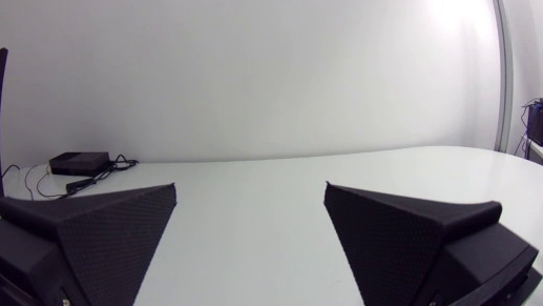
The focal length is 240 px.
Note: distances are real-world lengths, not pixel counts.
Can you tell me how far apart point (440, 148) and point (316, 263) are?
2.669 feet

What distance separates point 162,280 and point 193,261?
0.06 meters

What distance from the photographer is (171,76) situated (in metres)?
0.70

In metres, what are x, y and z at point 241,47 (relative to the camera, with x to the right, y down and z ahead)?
(-0.093, -0.330, 0.698)

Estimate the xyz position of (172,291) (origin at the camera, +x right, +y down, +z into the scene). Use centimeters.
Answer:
(-13.1, 20.0, 27.4)

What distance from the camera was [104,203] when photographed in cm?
5.6

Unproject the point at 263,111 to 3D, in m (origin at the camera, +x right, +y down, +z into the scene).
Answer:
(-0.027, -0.134, 0.774)

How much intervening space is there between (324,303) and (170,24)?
0.82 meters

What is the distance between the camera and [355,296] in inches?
10.54

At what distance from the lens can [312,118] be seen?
2.627 feet

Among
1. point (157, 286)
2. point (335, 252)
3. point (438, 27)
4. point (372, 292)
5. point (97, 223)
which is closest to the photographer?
point (97, 223)

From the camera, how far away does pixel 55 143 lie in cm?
71.2

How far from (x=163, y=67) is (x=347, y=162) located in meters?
0.68

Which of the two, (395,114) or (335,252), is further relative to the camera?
(395,114)

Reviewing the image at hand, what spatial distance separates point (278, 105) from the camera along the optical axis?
2.537ft

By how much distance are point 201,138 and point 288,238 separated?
19.72 inches

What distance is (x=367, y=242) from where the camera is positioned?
7.7 centimetres

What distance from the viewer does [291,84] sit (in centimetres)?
75.5

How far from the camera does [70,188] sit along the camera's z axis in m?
0.51

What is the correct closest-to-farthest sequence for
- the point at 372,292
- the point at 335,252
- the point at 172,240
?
the point at 372,292 → the point at 335,252 → the point at 172,240

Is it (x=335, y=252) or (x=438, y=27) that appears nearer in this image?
(x=335, y=252)

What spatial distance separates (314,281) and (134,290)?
0.30 metres
